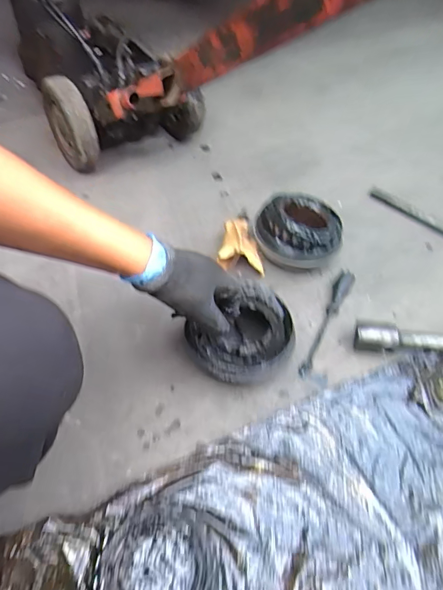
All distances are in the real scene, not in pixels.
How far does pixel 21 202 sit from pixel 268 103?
0.840 meters

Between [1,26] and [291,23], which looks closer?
[291,23]

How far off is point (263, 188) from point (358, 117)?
0.361 meters

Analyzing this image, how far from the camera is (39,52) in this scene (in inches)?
35.92

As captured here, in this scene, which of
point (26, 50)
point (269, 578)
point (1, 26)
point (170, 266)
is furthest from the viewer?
point (1, 26)

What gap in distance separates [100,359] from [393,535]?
463mm

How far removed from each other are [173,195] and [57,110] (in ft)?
0.901

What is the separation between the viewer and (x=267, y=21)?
42.0 cm

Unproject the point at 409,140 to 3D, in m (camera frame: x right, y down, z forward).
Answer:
(0.493, -0.406, 1.043)

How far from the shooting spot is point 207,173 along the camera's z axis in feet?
2.988

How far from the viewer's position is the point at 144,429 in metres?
0.554

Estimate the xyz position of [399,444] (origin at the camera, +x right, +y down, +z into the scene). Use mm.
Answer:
(257, 215, 572)

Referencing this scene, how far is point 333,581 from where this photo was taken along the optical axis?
469 mm

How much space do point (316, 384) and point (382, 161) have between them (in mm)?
657

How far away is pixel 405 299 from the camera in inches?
28.33

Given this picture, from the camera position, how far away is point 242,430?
22.03 inches

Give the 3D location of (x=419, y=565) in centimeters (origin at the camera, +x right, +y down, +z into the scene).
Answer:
(24.1, 32.9, 48.4)

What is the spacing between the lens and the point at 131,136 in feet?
2.684

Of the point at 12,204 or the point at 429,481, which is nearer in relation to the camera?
the point at 12,204

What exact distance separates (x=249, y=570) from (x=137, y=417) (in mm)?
234

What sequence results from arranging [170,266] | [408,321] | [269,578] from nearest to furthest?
[170,266] → [269,578] → [408,321]

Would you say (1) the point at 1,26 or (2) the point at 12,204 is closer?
(2) the point at 12,204

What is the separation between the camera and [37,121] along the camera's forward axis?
3.399 feet
